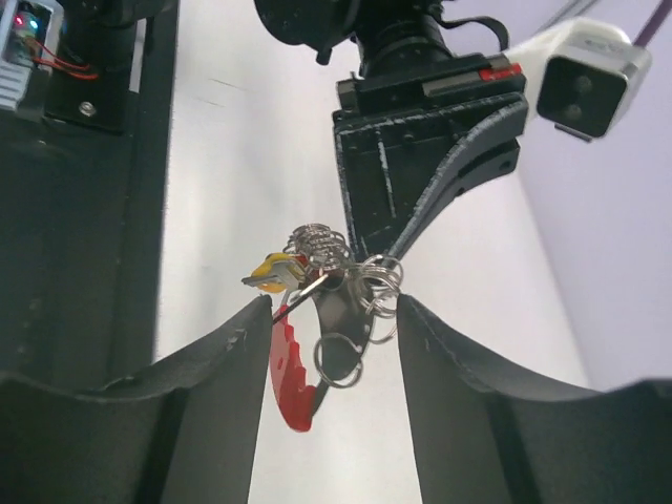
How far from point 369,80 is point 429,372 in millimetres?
169

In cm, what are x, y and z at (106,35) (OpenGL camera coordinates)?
(-22.9, 22.0, -40.2)

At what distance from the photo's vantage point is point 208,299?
405 millimetres

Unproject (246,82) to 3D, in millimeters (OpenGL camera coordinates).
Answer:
(-123, 236, -551)

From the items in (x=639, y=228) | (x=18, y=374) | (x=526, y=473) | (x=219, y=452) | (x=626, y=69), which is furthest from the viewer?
(x=639, y=228)

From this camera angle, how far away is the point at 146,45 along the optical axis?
19.35 inches

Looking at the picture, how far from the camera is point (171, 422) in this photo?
2.22 inches

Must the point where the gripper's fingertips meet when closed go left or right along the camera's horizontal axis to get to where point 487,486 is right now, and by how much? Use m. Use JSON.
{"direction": "right", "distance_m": 0.025}

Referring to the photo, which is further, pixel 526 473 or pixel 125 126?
pixel 125 126

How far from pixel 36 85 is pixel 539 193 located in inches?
32.52

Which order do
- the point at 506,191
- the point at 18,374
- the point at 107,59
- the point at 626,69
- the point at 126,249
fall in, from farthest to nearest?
1. the point at 506,191
2. the point at 107,59
3. the point at 126,249
4. the point at 18,374
5. the point at 626,69

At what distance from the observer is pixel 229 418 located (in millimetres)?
86

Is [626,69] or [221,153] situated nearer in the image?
[626,69]

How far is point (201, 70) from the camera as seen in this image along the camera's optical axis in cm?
52.0

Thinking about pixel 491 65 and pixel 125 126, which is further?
pixel 125 126

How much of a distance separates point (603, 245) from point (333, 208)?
1.655 feet

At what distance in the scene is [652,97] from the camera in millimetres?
675

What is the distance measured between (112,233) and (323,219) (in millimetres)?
241

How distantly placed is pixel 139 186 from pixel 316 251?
303 millimetres

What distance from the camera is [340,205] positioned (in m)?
0.548

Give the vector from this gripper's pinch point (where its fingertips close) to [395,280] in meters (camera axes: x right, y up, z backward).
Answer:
(0.027, 0.007, -0.035)

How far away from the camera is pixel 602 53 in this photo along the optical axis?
0.659 ft

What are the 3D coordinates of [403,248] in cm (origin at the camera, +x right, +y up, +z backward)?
(3.2, 0.4, -20.1)

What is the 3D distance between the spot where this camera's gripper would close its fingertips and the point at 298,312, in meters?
0.305

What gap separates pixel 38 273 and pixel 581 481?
0.402 metres

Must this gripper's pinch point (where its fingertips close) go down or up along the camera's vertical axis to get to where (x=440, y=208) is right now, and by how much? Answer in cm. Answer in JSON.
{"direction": "up", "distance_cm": 4.4}

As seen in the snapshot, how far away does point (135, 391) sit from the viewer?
0.216ft
